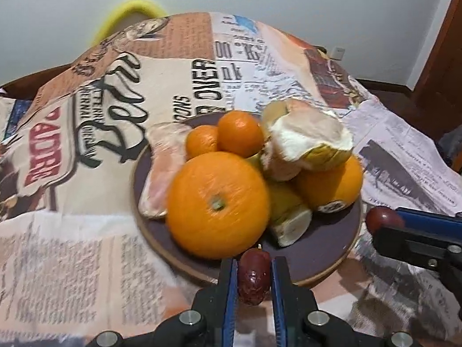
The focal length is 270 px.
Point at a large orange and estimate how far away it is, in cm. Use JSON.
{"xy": [217, 201], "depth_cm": 15.0}
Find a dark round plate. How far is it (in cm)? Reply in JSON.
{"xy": [323, 247], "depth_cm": 19.9}
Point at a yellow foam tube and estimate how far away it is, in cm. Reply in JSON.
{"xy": [138, 5], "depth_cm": 96.4}
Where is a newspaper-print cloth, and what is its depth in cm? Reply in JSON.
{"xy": [37, 259], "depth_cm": 14.3}
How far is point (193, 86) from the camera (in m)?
0.375
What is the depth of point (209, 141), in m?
0.187
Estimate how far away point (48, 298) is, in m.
0.130
